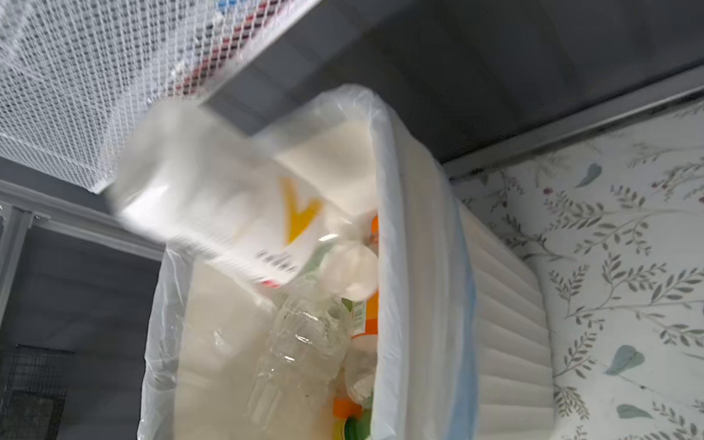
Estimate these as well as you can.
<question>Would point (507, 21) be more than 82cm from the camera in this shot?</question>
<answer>no</answer>
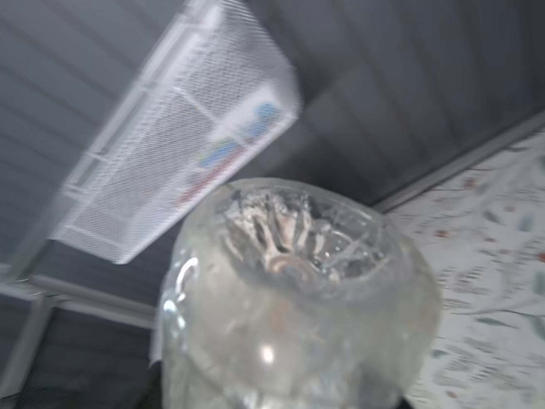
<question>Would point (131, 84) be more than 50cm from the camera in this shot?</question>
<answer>no</answer>
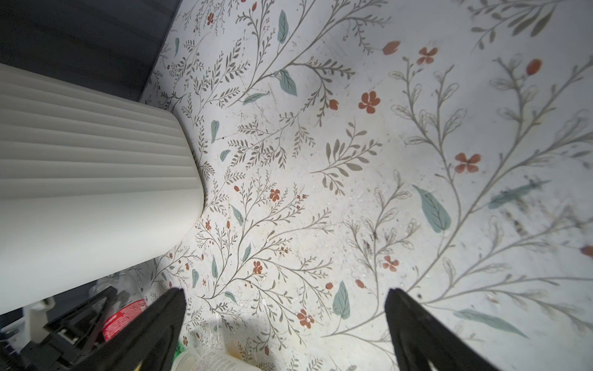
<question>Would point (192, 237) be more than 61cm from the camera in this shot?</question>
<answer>no</answer>
